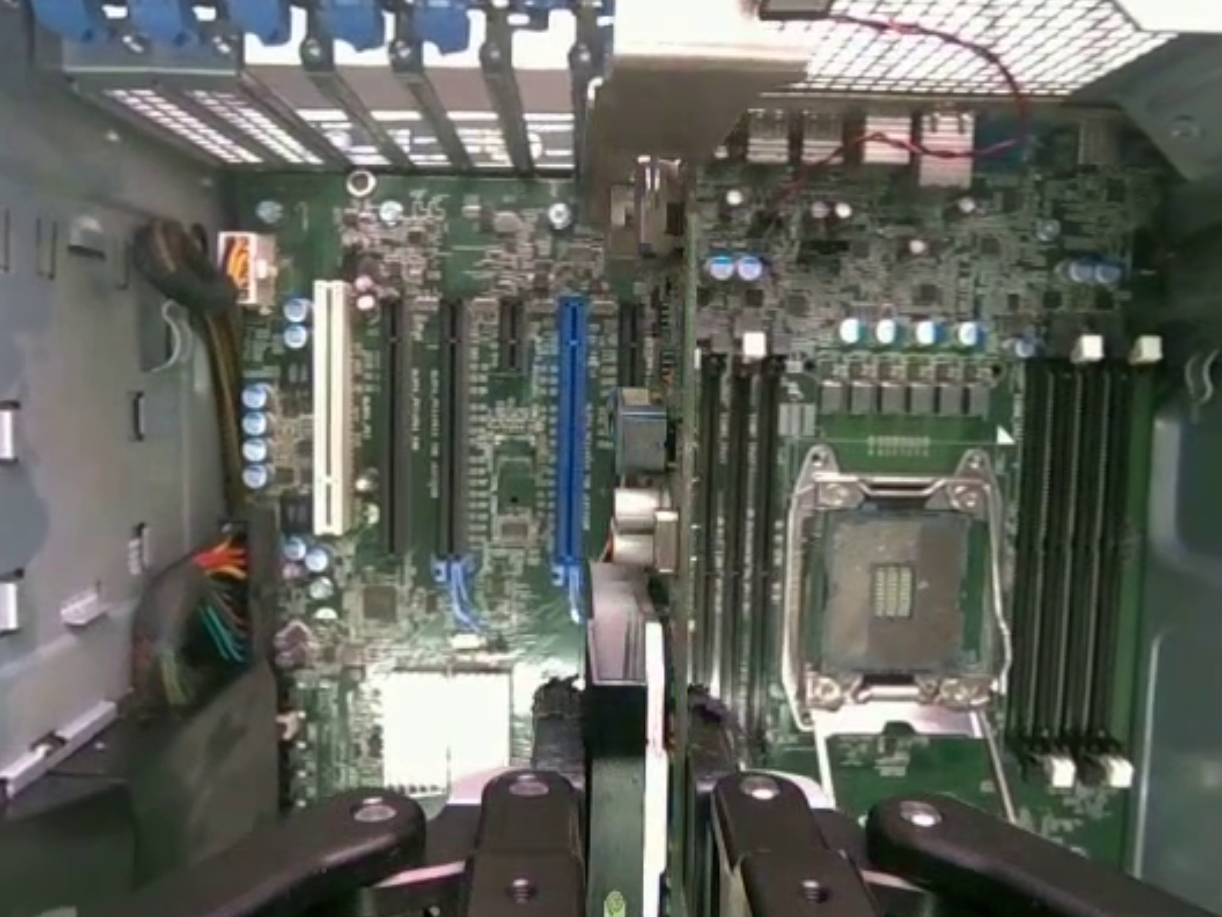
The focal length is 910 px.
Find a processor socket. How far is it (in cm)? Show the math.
Location: (892, 584)
Opposite edges: (894, 475), (894, 700)
Apparent size = 700 - 475 = 225 px
Actual size ≈ 8.0 cm
Depth = focal length × actual size / apparent size = 910 × 8.0 / 225 = 32.4 cm
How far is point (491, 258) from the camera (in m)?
0.316
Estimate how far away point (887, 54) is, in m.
0.242
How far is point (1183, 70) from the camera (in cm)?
23.5
